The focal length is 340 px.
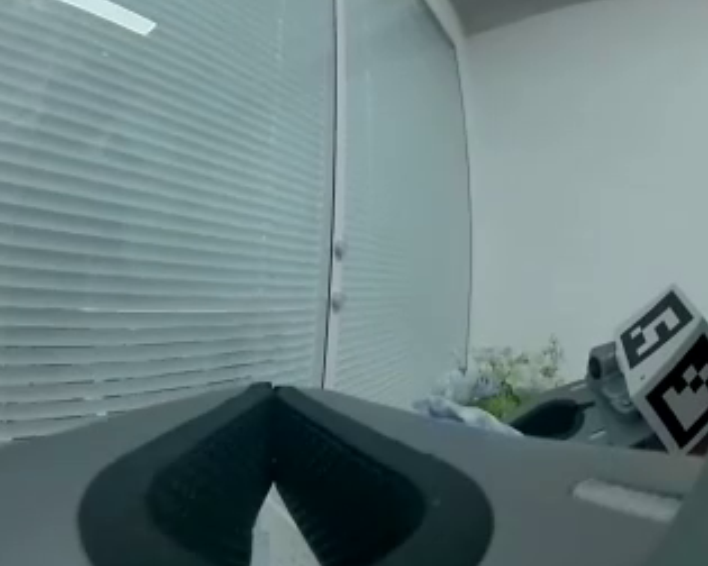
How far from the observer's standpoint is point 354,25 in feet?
2.553

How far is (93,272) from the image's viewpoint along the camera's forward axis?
32.4 cm

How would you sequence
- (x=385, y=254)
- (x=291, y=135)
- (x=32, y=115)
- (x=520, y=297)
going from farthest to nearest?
1. (x=520, y=297)
2. (x=385, y=254)
3. (x=291, y=135)
4. (x=32, y=115)

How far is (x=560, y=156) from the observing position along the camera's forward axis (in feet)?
5.280

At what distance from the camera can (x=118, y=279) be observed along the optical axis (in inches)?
13.87

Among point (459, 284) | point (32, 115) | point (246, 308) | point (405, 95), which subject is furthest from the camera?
point (459, 284)

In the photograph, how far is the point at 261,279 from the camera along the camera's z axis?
565 millimetres

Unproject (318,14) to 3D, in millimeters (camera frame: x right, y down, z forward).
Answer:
(-56, -637, 656)

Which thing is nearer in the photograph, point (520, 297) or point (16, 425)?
point (16, 425)

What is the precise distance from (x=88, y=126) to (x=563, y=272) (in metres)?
1.864

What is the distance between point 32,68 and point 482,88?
7.042 feet

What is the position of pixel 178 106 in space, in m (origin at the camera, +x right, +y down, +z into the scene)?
(-0.245, -0.252, 0.397)

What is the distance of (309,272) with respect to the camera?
66.9 cm

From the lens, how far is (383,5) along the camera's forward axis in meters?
0.943

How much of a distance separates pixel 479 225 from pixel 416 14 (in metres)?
1.054

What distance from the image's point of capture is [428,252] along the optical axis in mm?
1189

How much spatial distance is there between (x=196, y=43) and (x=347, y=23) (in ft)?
1.716

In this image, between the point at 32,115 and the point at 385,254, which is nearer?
the point at 32,115

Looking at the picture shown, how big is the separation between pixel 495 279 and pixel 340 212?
125.7cm

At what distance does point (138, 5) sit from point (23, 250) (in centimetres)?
38.0

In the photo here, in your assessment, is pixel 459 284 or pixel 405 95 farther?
pixel 459 284

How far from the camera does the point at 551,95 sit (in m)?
1.625

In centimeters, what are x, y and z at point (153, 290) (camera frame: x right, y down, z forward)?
(-26.0, 1.8, 39.7)
